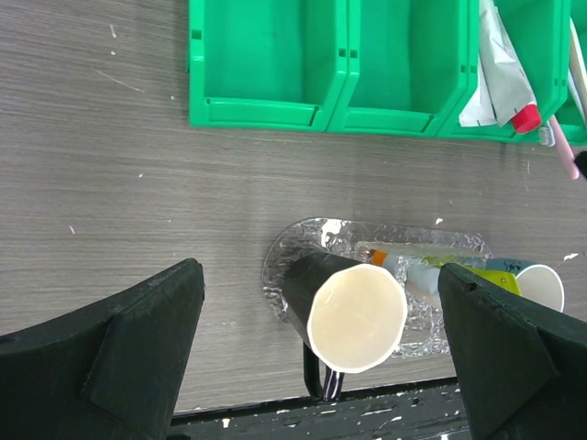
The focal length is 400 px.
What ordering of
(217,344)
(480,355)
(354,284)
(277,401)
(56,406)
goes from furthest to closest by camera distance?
(277,401) → (217,344) → (354,284) → (480,355) → (56,406)

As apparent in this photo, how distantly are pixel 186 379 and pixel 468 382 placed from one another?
12.54 inches

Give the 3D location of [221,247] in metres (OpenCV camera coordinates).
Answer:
(-0.066, 0.026, 0.377)

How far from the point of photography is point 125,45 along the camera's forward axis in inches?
13.46

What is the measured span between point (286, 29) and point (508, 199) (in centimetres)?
33.3

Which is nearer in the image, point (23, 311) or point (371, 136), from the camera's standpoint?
point (23, 311)

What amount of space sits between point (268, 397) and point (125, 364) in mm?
340

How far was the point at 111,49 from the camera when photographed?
339 millimetres

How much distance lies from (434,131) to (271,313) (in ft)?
0.809

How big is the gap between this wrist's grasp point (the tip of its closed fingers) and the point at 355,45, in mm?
235

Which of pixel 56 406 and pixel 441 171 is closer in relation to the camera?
pixel 56 406

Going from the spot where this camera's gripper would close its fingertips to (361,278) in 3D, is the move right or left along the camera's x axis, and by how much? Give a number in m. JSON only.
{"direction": "right", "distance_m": 0.042}

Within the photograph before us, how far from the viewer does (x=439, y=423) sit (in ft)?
1.537

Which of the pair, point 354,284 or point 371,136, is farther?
point 371,136

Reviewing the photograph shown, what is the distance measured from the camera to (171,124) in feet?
1.170

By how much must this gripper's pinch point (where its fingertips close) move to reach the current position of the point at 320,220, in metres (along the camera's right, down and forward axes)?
(0.018, -0.018, 0.255)

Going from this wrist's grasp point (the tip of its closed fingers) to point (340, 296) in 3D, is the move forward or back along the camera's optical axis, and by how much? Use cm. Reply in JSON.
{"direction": "forward", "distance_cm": 14.6}

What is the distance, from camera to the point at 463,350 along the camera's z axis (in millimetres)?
118

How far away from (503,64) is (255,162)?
264 mm

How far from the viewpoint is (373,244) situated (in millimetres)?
414

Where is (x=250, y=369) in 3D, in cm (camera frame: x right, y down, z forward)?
(-4.1, 14.8, 39.4)

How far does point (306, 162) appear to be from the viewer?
0.396 metres

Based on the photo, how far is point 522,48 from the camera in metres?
0.415

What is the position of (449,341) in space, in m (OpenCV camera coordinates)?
(0.054, 0.042, 0.132)

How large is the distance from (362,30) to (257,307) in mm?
299

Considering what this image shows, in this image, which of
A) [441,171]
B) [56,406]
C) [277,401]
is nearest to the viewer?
[56,406]

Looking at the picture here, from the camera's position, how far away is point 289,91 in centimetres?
38.3
